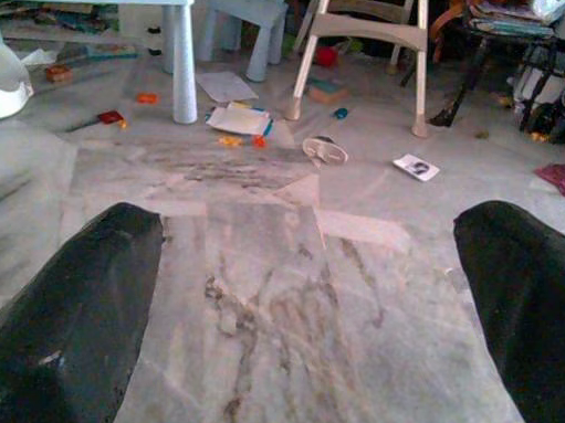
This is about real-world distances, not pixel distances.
Length of the straight line joining pixel (x=74, y=158) and pixel (x=180, y=31)? Reply in plain English. ~0.50 m
How far off is pixel (x=180, y=31) from whoever took this picture? Reply in plain English. About 1.34 m.
How far does the camera sit from pixel (x=262, y=131)? Reply in plain English. Maybe 1.56 m.
Would you say pixel (x=81, y=184) is behind pixel (x=446, y=378), depth-wise, from the camera's view? (yes/no) Yes.
Which is nearer to us in this shot, pixel (x=210, y=218) or pixel (x=417, y=183)? Reply in plain English. Should be pixel (x=210, y=218).
